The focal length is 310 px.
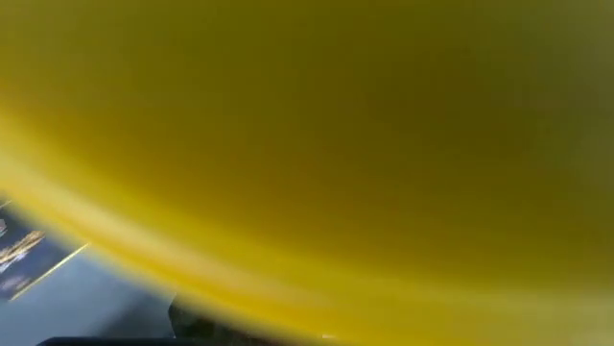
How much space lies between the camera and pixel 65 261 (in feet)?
1.048

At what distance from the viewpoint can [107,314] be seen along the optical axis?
294mm

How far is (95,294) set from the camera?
30.3 centimetres

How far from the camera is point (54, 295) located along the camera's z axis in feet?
0.988

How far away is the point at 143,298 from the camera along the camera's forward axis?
0.304 meters

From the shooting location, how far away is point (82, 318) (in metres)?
0.291
